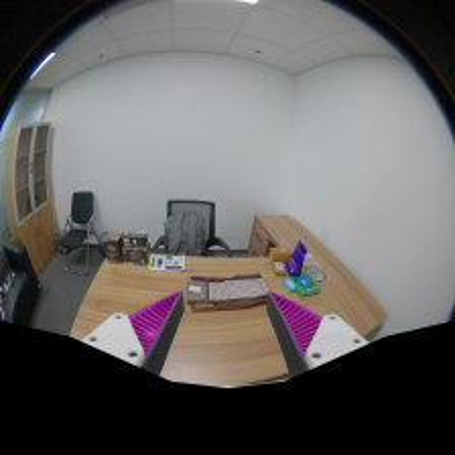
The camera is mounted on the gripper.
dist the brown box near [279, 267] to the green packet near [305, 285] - 19.1 cm
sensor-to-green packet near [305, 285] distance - 83.5 cm
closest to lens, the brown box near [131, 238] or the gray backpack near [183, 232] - the brown box
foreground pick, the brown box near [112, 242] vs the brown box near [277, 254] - the brown box near [112, 242]
